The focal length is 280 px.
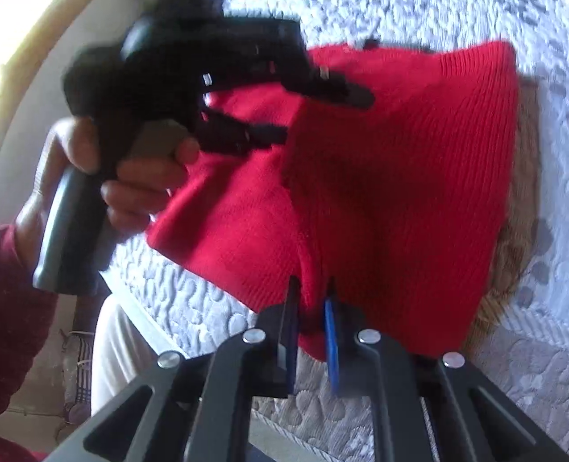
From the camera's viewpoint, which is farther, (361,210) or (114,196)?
(361,210)

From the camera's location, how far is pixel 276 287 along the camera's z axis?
197 millimetres

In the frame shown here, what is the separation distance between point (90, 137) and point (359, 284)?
0.168 metres

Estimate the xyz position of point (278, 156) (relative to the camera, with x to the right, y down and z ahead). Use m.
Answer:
(-0.006, -0.064, 0.231)

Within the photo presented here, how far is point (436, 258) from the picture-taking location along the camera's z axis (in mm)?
135

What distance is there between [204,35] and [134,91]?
44mm

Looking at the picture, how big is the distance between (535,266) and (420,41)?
0.860 ft

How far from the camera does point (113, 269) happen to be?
0.359 meters

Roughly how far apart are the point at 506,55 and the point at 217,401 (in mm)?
283

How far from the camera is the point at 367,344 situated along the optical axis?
72 mm

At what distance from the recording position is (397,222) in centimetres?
15.5

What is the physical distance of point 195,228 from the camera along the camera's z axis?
0.255 m

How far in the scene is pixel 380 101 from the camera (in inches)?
7.29

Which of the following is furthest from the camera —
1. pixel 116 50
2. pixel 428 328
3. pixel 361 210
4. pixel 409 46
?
pixel 409 46

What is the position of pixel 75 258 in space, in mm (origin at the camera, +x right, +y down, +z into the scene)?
(-108, 15, 110)

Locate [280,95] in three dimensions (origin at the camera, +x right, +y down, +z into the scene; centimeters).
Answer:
(-0.6, -13.5, 25.2)

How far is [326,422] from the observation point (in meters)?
0.170

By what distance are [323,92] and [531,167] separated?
0.550 feet

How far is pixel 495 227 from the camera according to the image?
0.419 ft

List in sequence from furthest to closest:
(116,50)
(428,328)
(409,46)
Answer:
(409,46), (428,328), (116,50)

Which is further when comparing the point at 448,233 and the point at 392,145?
the point at 392,145

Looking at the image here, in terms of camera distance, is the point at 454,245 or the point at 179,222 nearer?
the point at 454,245

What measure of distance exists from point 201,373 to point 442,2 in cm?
45.1
